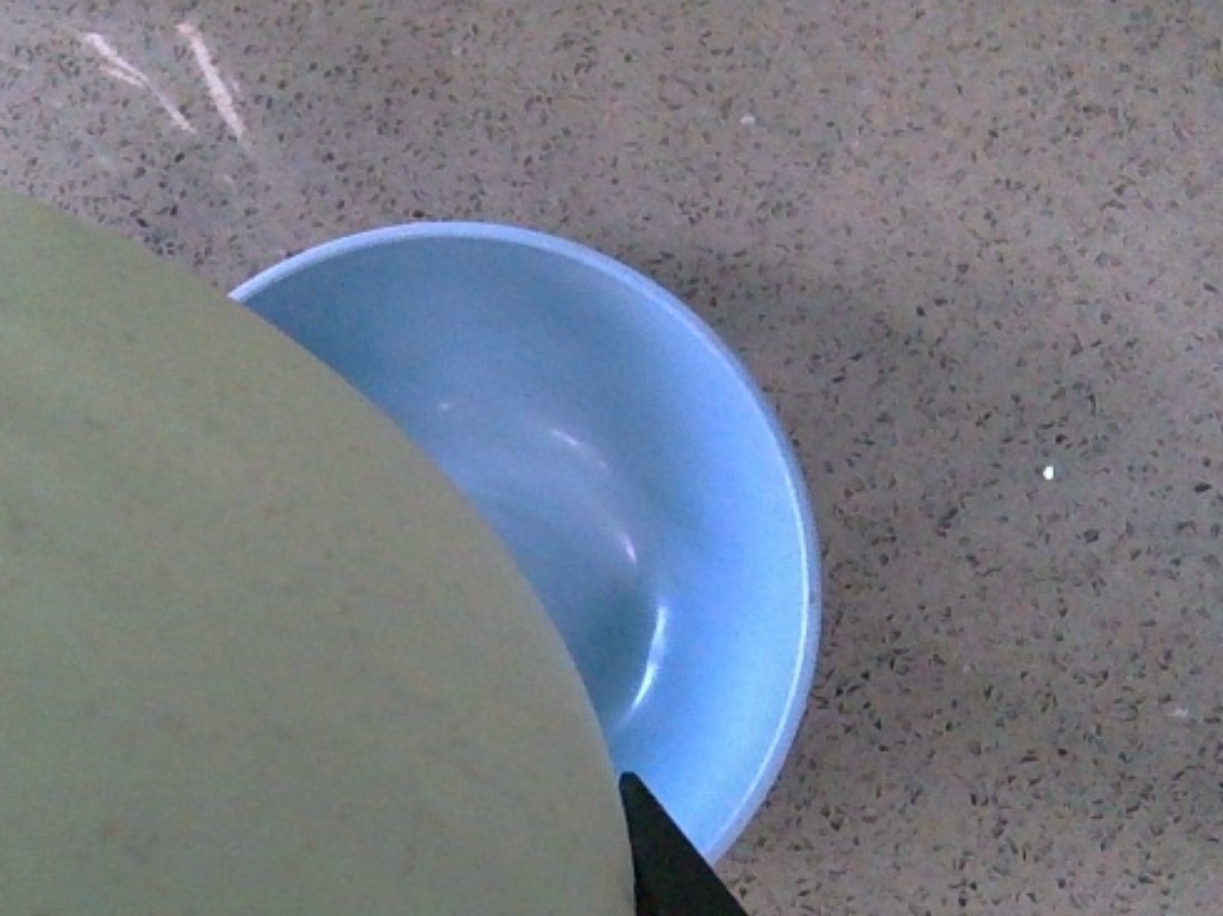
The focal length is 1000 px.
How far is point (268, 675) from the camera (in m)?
0.06
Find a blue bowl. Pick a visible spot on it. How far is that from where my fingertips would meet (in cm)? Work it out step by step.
Where the fingertips would meet: pixel (555, 802), depth: about 10.0 cm
Blue bowl: pixel (590, 415), depth: about 21.3 cm
Ahead = object depth - fingertip depth = 21.3 - 10.0 = 11.3 cm
Right of the fingertips: about 1.6 cm
Down from the fingertips: about -5.8 cm
Straight-line distance = sqrt(ahead^2 + right^2 + down^2) = sqrt(11.3^2 + 1.6^2 + (-5.8)^2) = 12.8 cm
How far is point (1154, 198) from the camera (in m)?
0.22
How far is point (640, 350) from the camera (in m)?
0.19
